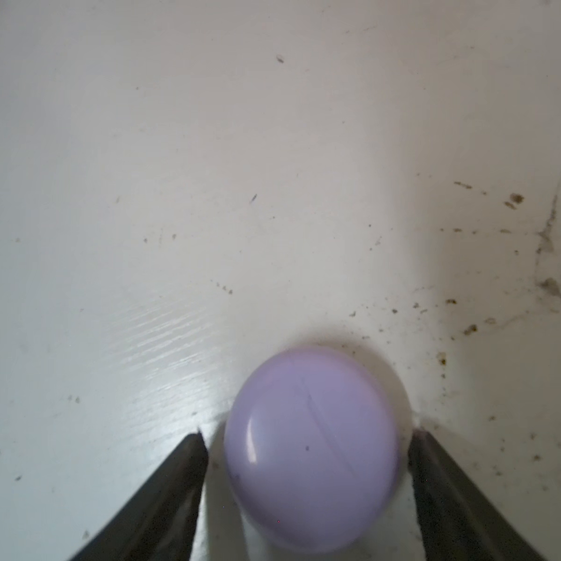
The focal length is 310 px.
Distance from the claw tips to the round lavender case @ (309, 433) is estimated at 1.4 centimeters.
